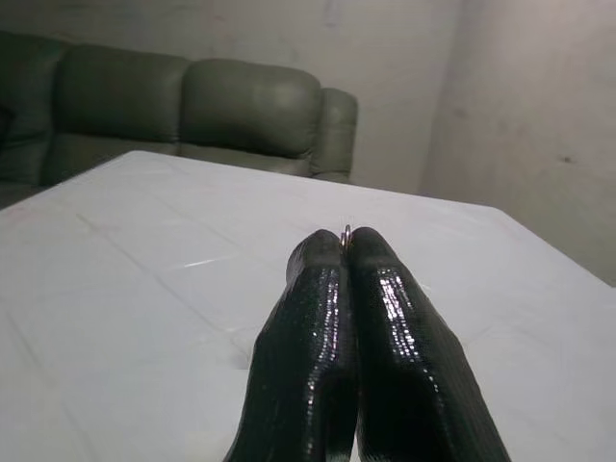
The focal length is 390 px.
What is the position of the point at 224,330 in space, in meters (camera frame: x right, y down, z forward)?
(-0.064, 0.081, 0.303)

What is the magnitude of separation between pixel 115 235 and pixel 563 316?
471 millimetres

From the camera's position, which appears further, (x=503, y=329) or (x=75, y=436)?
(x=503, y=329)

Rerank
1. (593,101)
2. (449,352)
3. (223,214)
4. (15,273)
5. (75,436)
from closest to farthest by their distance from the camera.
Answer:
(449,352)
(75,436)
(15,273)
(223,214)
(593,101)

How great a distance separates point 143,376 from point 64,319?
0.089 metres

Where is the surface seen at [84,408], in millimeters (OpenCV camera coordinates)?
(-125, 103, 221)

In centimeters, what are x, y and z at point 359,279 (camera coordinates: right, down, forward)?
(1.0, 1.0, 7.4)

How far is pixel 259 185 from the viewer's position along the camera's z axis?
2.603 ft

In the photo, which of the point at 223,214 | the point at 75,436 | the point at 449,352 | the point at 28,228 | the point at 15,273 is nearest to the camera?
the point at 449,352

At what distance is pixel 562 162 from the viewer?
81.8 cm

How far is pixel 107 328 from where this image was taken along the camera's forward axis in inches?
11.25

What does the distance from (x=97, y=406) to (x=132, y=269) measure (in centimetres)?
16.1

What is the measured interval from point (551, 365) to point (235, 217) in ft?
1.244

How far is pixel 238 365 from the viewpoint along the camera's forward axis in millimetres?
270

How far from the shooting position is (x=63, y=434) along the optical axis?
0.205 metres

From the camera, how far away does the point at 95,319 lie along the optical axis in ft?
0.964

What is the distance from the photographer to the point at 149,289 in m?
0.340

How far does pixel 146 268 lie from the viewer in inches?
14.62

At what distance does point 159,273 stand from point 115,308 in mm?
62

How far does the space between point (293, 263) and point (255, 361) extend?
28 millimetres

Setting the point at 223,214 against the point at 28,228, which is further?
the point at 223,214

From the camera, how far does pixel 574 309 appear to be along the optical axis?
0.408 metres

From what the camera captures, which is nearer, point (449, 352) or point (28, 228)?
point (449, 352)
